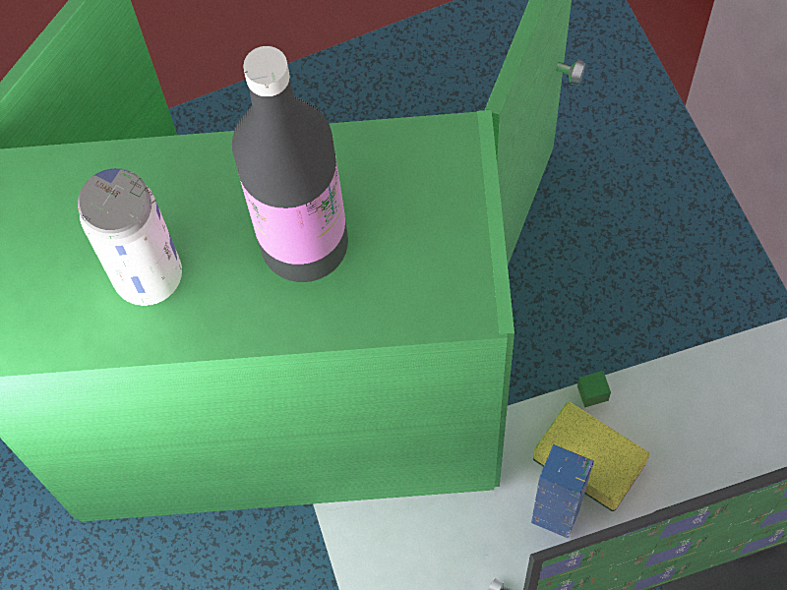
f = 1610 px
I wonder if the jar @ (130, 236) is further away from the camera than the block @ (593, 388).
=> no
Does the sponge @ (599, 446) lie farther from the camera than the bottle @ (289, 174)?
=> yes
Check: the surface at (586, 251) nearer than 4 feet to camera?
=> no
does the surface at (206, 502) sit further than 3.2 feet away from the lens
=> yes
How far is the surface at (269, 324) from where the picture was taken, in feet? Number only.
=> 4.4
